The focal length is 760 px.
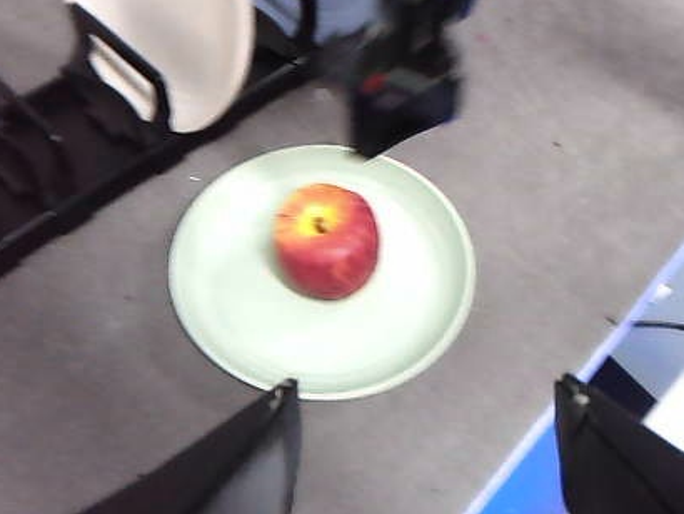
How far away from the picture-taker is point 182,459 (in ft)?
0.34

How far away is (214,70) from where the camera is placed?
54.2 cm

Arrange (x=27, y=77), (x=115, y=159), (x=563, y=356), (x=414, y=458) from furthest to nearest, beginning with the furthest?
(x=27, y=77) → (x=115, y=159) → (x=563, y=356) → (x=414, y=458)

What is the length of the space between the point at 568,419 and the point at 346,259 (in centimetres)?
36.5

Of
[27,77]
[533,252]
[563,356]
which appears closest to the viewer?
[563,356]

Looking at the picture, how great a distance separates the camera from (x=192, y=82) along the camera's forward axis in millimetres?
565

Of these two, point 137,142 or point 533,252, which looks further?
point 137,142

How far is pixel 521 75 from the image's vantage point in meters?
0.63

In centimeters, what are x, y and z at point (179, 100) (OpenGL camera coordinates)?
(-11.8, 11.4, -57.1)

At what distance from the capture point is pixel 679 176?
1.881 feet

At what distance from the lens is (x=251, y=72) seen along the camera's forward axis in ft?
2.02

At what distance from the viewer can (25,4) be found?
68.2 cm

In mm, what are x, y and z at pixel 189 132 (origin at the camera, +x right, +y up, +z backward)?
(-111, 91, -572)

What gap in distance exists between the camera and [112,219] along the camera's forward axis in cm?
56.3

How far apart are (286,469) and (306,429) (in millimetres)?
360

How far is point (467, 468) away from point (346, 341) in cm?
11.3

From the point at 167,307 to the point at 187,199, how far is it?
3.53 inches

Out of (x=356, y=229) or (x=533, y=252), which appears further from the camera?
(x=533, y=252)

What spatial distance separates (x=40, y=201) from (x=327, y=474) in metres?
0.27

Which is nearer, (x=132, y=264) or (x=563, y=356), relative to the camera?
(x=563, y=356)

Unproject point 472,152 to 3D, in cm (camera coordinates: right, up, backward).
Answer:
(10.3, 8.3, -58.9)

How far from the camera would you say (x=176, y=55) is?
1.873 ft

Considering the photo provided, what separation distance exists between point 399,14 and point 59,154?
0.889 ft
